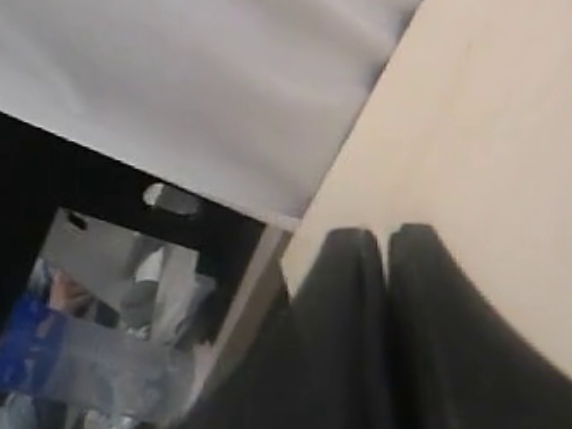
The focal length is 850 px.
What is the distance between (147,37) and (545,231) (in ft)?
1.25

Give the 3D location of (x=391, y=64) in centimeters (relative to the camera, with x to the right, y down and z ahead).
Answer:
(9.0, -12.7, 71.1)

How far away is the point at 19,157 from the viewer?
0.91m

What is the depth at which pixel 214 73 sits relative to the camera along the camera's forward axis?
0.70 metres

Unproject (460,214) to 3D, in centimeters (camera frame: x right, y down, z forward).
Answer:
(10.6, 0.1, 51.1)

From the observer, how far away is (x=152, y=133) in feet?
2.37

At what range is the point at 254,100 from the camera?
28.50 inches

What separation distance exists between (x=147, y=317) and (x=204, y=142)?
453 mm

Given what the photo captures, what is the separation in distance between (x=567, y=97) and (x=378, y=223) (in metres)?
0.21

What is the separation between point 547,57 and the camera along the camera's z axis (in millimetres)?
479

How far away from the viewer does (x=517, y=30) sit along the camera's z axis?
52.4 cm

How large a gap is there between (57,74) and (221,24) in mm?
132

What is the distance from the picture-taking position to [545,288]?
410 millimetres

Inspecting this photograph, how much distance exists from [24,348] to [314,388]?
2.942 feet

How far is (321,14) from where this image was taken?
27.33 inches

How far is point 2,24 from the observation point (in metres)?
0.65

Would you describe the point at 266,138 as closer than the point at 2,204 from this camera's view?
Yes

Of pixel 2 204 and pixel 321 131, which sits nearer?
pixel 321 131

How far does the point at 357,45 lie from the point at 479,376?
25.76 inches

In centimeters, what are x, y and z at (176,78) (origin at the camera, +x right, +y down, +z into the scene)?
(-9.0, -11.2, 70.0)
